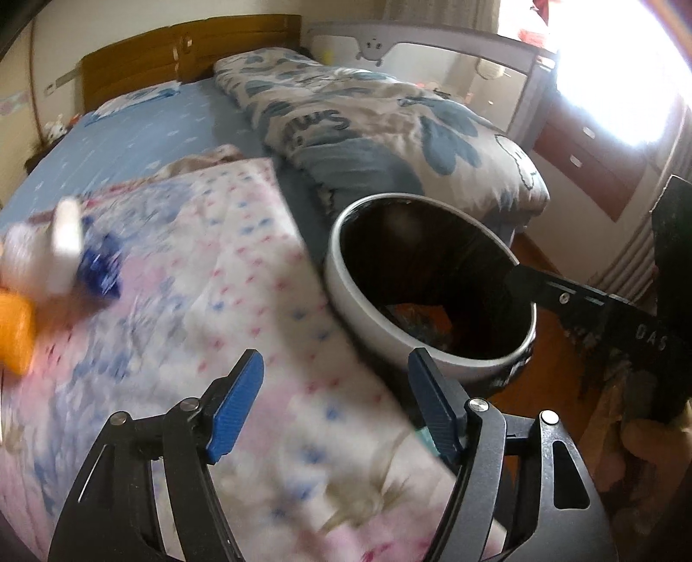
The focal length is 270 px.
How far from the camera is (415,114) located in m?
0.402

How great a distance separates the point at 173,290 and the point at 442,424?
0.205 meters

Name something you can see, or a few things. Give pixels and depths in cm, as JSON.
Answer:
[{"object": "flowered quilt", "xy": [208, 277], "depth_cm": 20.0}]

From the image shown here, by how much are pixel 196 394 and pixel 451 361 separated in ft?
0.522

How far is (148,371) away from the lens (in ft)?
0.469

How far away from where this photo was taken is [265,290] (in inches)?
7.83

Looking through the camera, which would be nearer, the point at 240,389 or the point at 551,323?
the point at 240,389

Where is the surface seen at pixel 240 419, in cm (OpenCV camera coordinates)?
(-3.4, 5.0, 8.5)

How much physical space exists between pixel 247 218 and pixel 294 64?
150.2 cm

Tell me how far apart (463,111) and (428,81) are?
19.76 inches

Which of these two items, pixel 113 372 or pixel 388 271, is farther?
pixel 388 271

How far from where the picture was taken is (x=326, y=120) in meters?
0.365

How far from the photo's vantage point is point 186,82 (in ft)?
4.365

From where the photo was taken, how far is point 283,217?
269 millimetres

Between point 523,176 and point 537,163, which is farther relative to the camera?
point 537,163

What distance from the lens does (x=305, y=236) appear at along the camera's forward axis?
353mm

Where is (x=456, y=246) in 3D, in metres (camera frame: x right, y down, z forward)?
(0.144, -0.044, 0.290)

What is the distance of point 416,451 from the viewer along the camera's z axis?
132mm
